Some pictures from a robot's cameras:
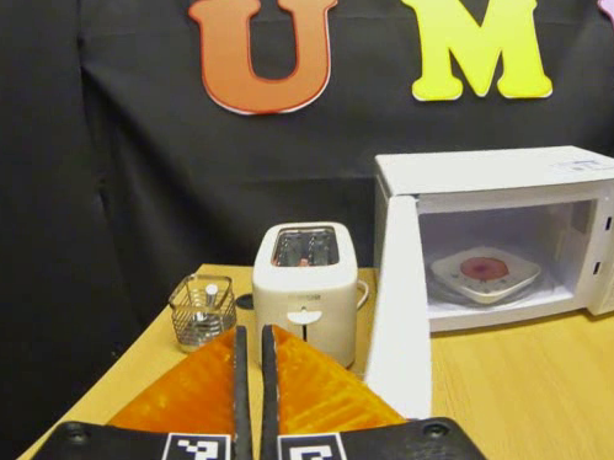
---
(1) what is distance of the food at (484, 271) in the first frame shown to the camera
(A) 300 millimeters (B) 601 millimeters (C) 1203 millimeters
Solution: (B) 601 millimeters
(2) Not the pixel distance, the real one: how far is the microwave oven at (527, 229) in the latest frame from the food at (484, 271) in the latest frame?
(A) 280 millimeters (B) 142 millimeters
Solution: (B) 142 millimeters
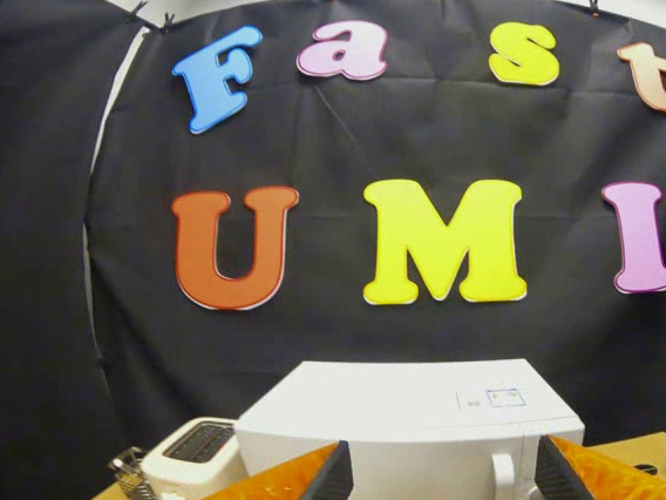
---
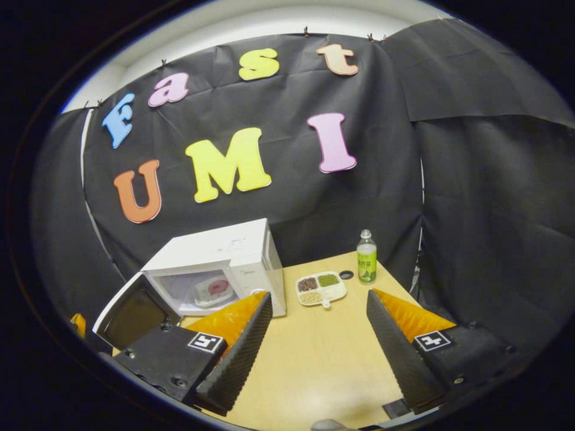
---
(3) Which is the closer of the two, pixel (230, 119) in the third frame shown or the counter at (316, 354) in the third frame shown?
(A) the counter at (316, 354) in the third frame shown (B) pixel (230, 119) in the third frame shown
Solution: (A) the counter at (316, 354) in the third frame shown
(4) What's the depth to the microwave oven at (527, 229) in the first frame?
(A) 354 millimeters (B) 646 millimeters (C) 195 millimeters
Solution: (B) 646 millimeters
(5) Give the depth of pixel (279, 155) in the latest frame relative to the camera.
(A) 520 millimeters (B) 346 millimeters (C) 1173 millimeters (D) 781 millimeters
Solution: (D) 781 millimeters
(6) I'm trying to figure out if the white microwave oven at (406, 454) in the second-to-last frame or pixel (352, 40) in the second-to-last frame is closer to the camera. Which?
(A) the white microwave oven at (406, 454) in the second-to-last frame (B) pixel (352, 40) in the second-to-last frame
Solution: (A) the white microwave oven at (406, 454) in the second-to-last frame
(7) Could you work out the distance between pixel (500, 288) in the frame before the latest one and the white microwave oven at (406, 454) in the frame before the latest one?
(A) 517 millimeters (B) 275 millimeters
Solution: (A) 517 millimeters
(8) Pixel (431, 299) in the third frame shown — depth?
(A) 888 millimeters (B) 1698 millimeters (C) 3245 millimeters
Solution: (A) 888 millimeters
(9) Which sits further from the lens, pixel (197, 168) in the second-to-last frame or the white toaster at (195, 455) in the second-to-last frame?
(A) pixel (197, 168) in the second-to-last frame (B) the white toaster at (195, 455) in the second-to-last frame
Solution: (A) pixel (197, 168) in the second-to-last frame
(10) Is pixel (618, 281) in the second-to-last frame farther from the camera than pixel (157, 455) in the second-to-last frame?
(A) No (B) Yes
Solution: (B) Yes
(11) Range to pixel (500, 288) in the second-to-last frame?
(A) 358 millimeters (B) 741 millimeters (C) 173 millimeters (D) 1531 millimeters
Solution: (B) 741 millimeters
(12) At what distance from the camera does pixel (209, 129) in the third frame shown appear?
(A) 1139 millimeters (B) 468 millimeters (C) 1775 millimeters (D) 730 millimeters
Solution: (D) 730 millimeters
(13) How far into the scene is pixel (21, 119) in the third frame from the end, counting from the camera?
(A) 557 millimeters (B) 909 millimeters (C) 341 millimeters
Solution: (A) 557 millimeters
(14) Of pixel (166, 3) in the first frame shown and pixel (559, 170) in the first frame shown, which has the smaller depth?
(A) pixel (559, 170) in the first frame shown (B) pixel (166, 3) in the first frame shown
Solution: (A) pixel (559, 170) in the first frame shown
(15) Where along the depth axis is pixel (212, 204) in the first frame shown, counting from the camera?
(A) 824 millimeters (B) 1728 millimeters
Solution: (A) 824 millimeters
